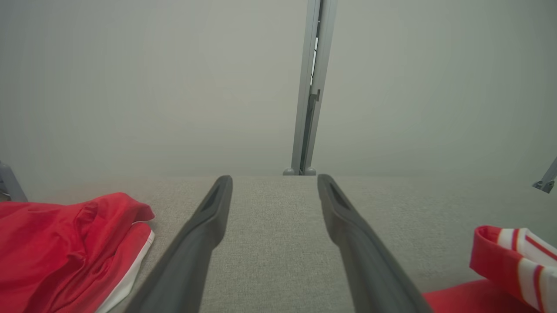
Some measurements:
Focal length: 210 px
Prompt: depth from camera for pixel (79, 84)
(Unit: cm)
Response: 55.0 centimetres

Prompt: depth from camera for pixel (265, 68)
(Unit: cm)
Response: 57.5 centimetres

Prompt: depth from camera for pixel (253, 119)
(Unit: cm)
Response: 63.6 centimetres

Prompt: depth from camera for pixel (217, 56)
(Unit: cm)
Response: 55.2 centimetres

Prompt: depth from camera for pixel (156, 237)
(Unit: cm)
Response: 25.3 centimetres

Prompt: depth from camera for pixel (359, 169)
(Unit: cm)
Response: 75.0 centimetres

